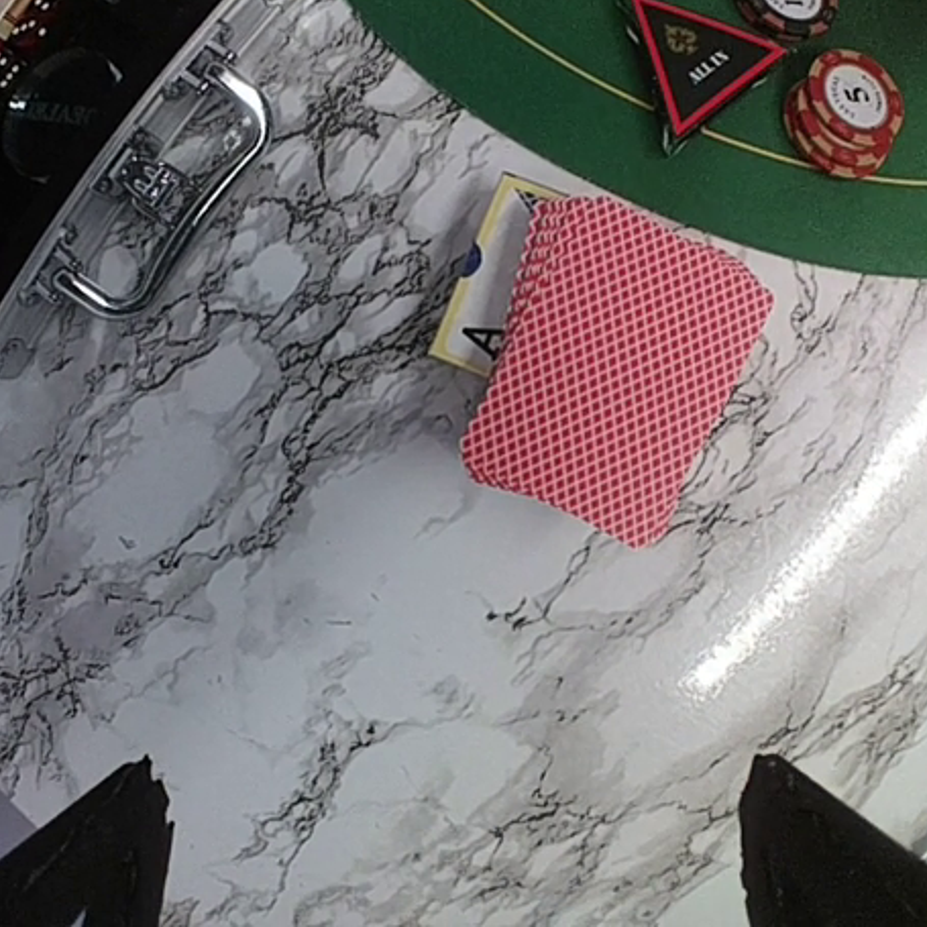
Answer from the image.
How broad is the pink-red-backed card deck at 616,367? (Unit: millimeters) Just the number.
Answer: 69
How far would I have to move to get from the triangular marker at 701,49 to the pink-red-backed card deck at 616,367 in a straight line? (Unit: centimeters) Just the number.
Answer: 12.8
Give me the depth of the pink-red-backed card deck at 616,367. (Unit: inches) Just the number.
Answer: 7.6
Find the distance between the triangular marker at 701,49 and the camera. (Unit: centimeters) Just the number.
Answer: 20.6
